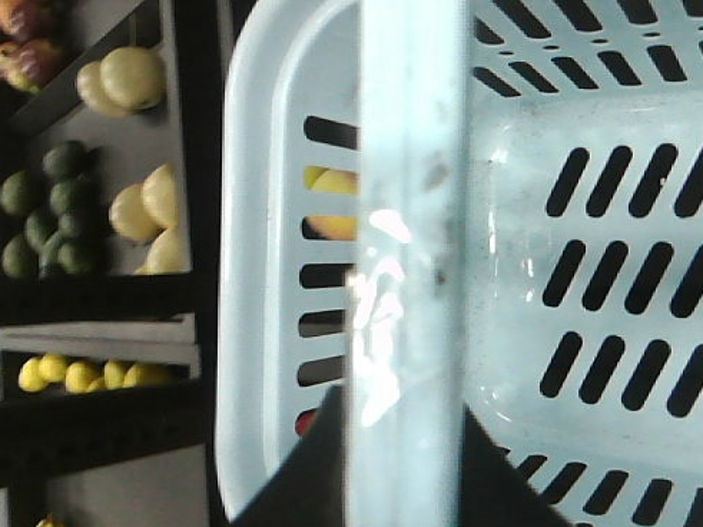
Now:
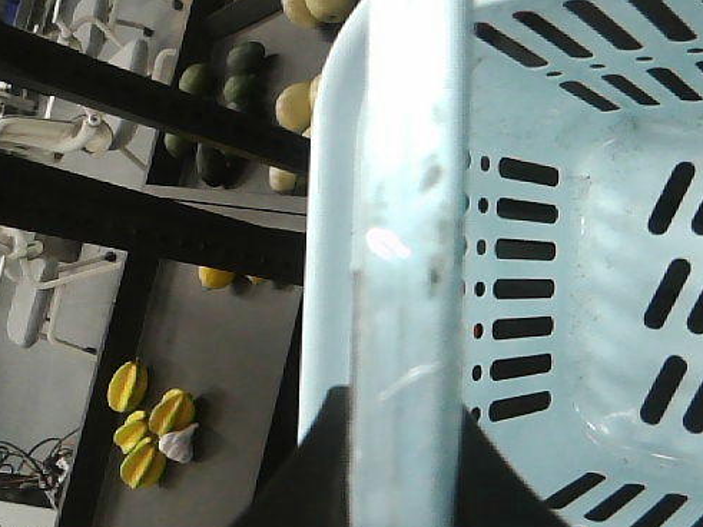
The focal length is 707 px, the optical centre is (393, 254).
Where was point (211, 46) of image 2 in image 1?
[25, 150]
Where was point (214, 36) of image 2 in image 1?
[25, 135]
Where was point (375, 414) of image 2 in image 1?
moved
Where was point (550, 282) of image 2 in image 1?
out of view
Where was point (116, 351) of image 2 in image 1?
[25, 512]
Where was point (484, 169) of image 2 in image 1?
out of view
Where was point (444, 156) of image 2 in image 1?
moved
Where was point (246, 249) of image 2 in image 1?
[114, 433]
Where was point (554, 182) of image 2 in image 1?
out of view
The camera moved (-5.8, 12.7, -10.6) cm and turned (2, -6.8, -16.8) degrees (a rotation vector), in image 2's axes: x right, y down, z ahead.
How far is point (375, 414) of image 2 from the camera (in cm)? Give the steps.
In image 1: it moved, so can't triangulate
Depth ≈ 7.9 cm
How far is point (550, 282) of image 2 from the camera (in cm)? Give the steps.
In image 1: out of view, so can't triangulate
Depth ≈ 32.5 cm
